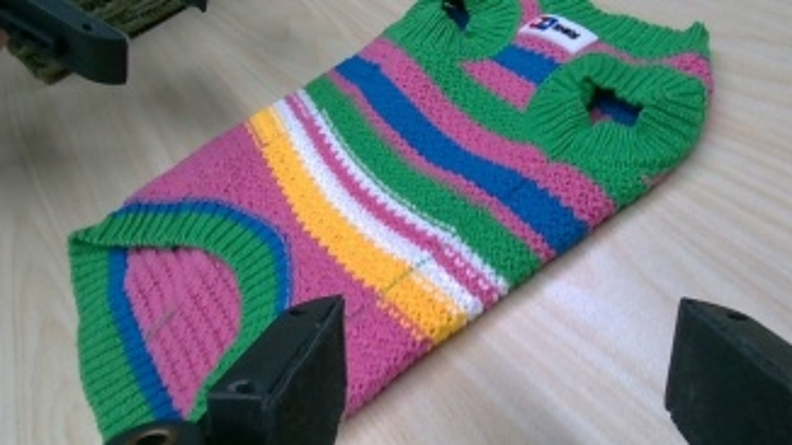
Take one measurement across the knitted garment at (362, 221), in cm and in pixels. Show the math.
Physical size: about 25.8 cm
Edges: (92, 404), (653, 26)
Size in pixels = sqrt((653 - 92)^2 + (404 - 26)^2) = 676 px
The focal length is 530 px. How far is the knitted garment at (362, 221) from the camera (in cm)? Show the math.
Distance from the camera = focal length * physical size / size in pixels = 530 * 25.8 / 676 = 20.2 cm
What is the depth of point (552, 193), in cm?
18.0
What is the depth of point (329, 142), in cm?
23.0
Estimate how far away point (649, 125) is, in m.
0.181
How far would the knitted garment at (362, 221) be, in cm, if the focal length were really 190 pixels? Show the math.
Distance from the camera = focal length * physical size / size in pixels = 190 * 25.8 / 676 = 7.3 cm
